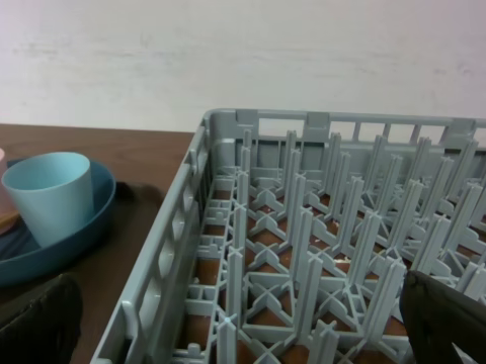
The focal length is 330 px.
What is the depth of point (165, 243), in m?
0.24
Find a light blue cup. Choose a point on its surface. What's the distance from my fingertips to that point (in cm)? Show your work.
Where the fingertips would meet: at (233, 301), depth ~ 9.5 cm
Light blue cup: at (47, 207), depth ~ 29.0 cm
Forward = object depth - fingertip depth = 29.0 - 9.5 = 19.5 cm
Right of the fingertips ~ -16.6 cm
Down from the fingertips ~ -1.1 cm
Total distance = sqrt(forward**2 + right**2 + down**2) = sqrt(19.5**2 + (-16.6)**2 + (-1.1)**2) = 25.6 cm
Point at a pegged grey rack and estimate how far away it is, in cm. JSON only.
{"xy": [305, 212], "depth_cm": 26.3}
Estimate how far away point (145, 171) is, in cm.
49.2
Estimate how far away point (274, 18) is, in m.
0.51
